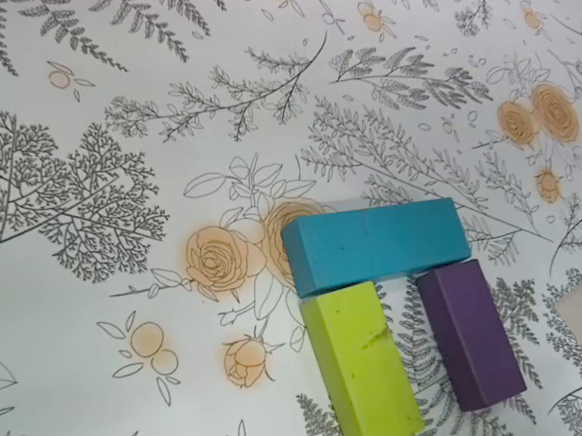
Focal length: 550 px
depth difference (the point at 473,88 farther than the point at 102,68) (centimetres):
11.1
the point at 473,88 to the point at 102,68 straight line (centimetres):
21.3
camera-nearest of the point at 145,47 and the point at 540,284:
point at 145,47
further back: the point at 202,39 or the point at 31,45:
point at 202,39
